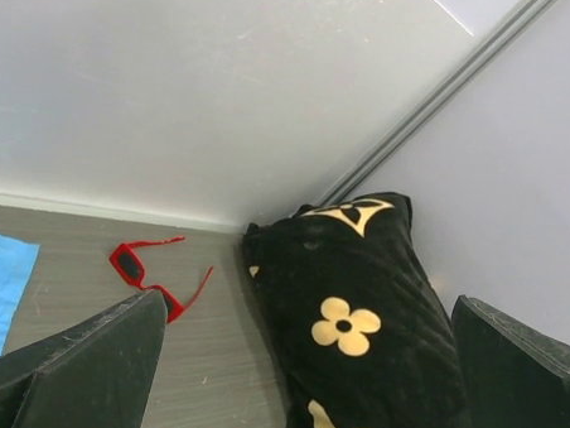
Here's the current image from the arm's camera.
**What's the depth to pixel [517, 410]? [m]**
~0.097 m.

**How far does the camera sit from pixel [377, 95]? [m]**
~0.917 m.

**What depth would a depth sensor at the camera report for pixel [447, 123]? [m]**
~0.956 m.

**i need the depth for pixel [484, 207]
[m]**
~0.881 m.

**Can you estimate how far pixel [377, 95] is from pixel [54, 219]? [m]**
~0.590 m.

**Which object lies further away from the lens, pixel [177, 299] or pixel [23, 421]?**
Pixel [177, 299].

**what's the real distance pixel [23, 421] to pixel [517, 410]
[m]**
~0.092 m.

